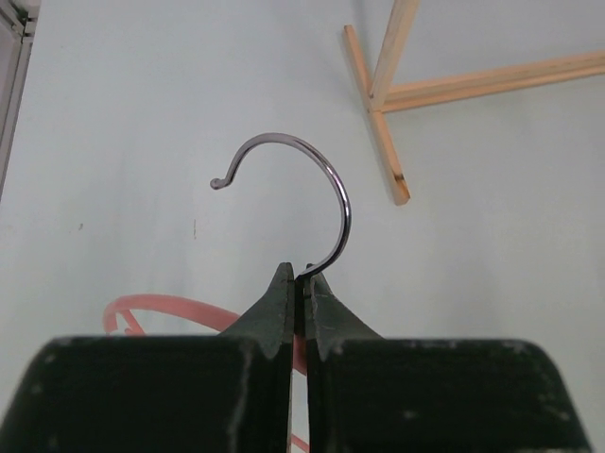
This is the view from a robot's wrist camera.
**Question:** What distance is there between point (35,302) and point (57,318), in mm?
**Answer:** 34

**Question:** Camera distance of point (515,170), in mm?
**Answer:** 478

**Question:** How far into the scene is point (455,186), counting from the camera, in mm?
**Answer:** 470

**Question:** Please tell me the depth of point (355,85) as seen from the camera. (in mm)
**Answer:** 516

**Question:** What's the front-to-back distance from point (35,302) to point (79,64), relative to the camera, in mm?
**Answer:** 104

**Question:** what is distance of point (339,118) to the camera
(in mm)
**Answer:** 499

